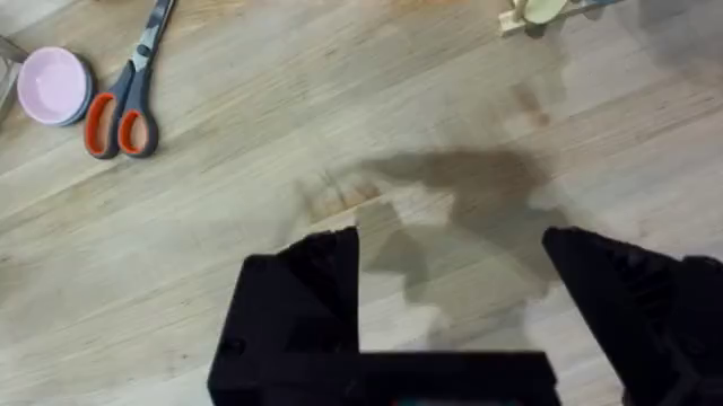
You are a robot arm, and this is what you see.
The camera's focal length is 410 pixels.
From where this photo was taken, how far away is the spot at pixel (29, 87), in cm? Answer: I'd say 43.2 centimeters.
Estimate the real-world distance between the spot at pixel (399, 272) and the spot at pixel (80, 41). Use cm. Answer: It's about 41.5 centimeters.
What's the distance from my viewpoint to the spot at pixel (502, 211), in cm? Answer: Somewhere near 37.4 centimeters.
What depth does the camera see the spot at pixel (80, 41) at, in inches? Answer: Depth: 17.3 inches.
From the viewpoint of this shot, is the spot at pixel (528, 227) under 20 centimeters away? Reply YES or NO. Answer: NO.
